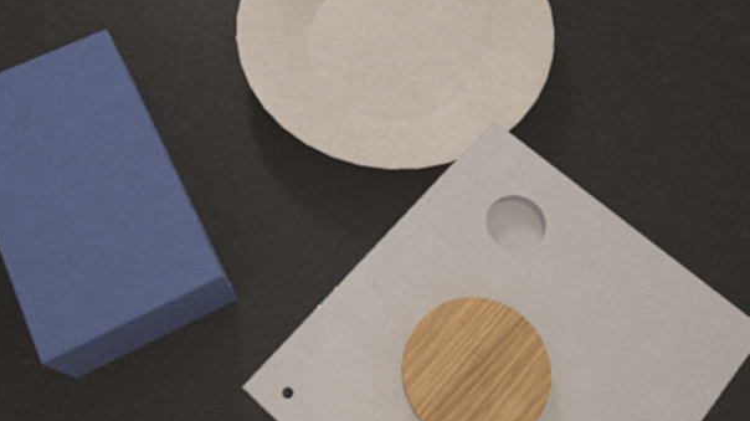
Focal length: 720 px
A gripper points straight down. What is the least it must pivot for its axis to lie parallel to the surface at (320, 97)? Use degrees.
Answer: 65
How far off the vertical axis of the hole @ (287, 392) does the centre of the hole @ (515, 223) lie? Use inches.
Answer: 4
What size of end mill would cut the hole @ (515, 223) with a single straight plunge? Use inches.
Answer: 1
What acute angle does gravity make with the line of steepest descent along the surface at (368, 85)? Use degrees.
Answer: 90
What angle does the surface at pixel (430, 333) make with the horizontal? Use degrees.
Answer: 0
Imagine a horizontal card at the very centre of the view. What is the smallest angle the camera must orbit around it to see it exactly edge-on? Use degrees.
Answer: 69
